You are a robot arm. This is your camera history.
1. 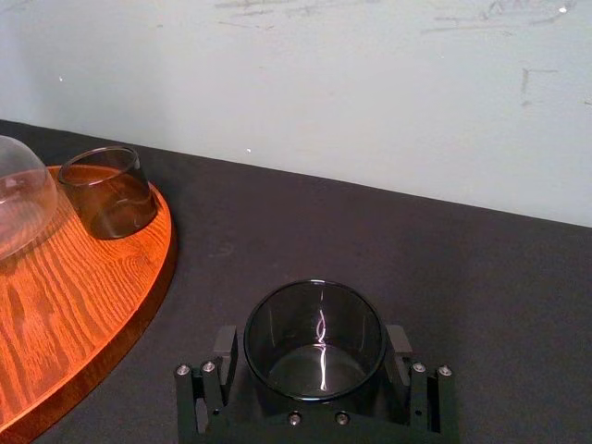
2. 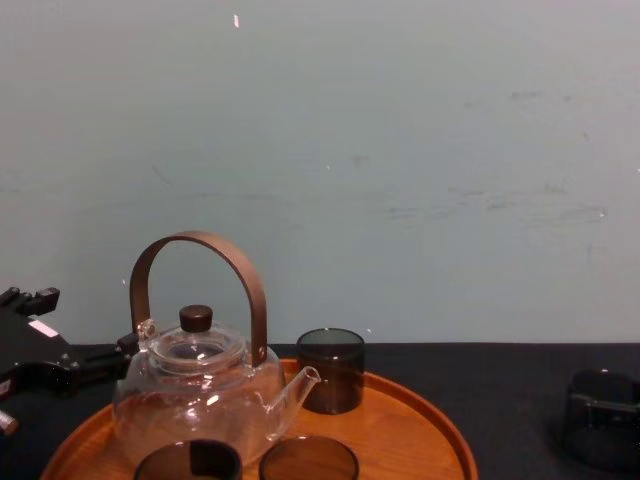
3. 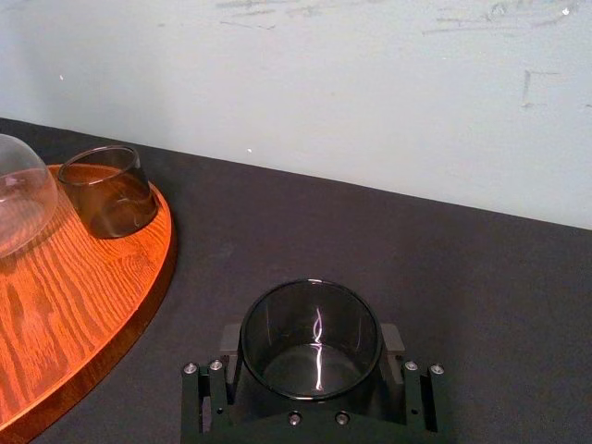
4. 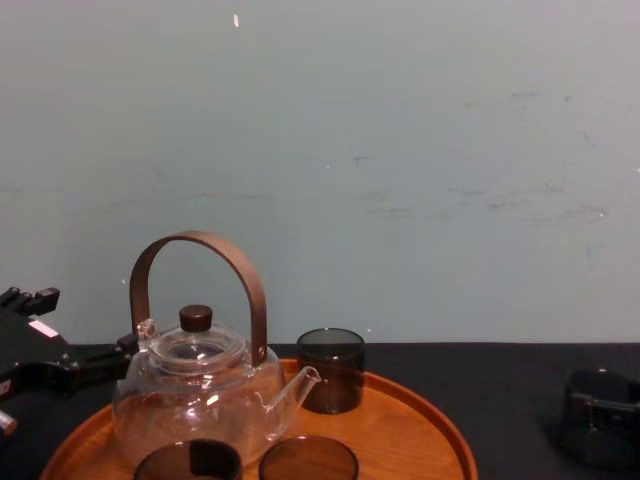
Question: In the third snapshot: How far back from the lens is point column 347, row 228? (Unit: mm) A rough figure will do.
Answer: 316 mm

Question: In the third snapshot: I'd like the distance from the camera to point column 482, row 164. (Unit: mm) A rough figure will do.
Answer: 315 mm

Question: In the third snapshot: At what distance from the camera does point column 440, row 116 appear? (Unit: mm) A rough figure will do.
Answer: 308 mm

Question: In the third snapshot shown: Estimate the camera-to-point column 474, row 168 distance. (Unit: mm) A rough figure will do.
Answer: 320 mm

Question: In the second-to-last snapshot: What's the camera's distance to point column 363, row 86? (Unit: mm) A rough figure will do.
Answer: 322 mm

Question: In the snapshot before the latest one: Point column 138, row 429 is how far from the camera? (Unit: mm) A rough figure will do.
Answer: 195 mm

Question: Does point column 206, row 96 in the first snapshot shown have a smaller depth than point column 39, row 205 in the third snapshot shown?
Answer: No

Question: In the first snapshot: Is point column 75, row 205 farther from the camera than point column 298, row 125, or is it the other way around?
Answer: Point column 298, row 125

